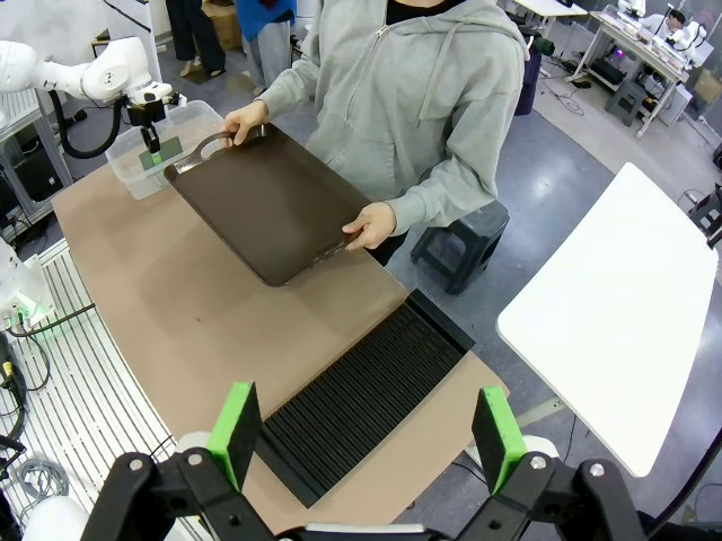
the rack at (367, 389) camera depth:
78.2 cm
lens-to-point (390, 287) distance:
92.5 cm
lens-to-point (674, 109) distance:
368.0 cm
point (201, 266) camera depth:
88.9 cm
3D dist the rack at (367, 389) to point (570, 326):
55.7 cm
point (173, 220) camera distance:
94.2 cm
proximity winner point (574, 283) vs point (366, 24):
Point (366, 24)
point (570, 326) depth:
94.5 cm
